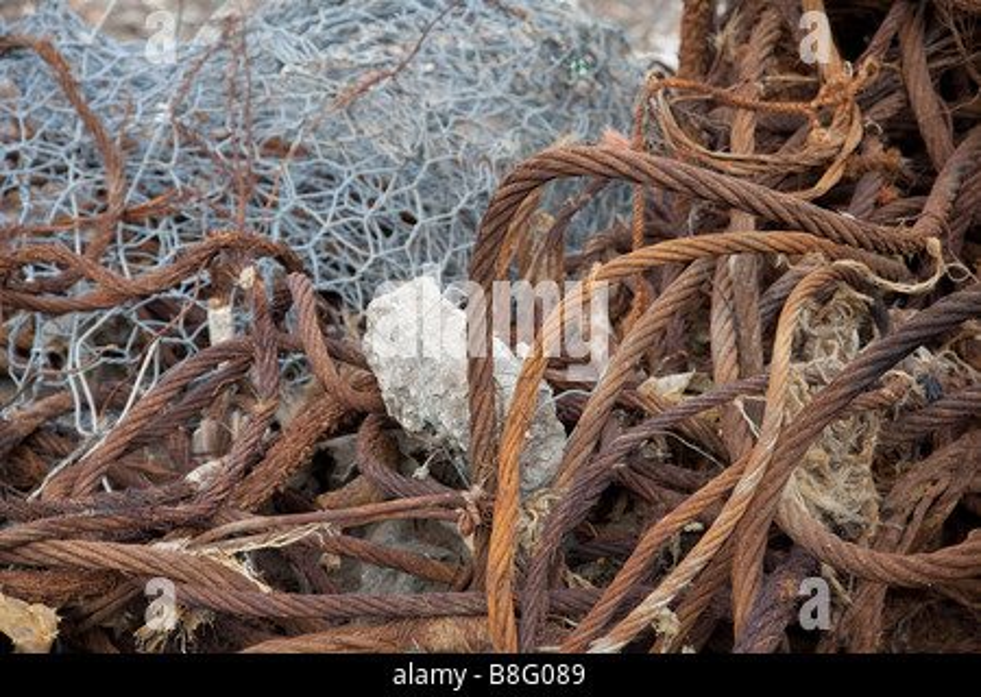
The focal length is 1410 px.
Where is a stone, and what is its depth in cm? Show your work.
Pixel: (441, 377)
Opposite edges: (369, 303), (554, 473)
Apparent span = √((554 - 369)² + (473 - 303)²) = 251 px
True span ≈ 23.0 cm
Depth = focal length · true span / apparent span = 1410 · 23.0 / 251 = 129.2 cm
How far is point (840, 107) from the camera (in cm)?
143.5
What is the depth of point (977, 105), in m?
1.484
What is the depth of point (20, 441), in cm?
142.5
